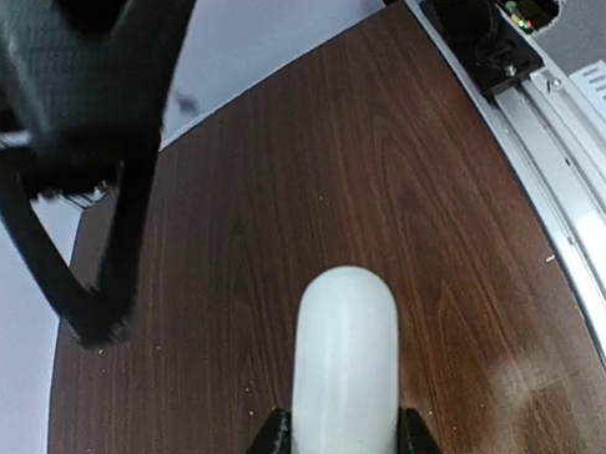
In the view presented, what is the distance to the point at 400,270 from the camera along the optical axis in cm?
32.4

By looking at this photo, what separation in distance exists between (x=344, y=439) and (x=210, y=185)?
0.487 meters

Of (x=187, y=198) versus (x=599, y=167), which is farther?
(x=187, y=198)

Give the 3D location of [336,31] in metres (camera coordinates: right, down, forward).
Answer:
(0.045, -0.289, 0.575)

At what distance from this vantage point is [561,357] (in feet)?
0.736

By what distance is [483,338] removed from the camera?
0.860 ft

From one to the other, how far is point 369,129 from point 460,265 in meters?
0.183

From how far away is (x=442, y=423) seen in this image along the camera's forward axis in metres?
0.251

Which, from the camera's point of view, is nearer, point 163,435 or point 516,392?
point 516,392

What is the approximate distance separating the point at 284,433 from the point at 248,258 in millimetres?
348

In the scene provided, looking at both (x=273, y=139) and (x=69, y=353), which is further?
(x=69, y=353)

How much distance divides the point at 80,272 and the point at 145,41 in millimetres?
724

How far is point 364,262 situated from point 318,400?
0.271 metres

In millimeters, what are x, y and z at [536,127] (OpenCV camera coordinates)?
(194, -82, 306)

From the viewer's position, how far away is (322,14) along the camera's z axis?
1.819 ft

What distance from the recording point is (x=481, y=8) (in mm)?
328

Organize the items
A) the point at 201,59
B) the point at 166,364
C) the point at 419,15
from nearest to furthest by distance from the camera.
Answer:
the point at 166,364, the point at 419,15, the point at 201,59

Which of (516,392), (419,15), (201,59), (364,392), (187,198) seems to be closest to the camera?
(364,392)

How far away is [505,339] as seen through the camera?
0.828 ft

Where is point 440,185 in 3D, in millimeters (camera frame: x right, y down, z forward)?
(115, -35, 337)

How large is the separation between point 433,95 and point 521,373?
0.273 metres

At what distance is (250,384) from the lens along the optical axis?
0.355m

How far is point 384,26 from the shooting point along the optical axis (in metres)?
0.487
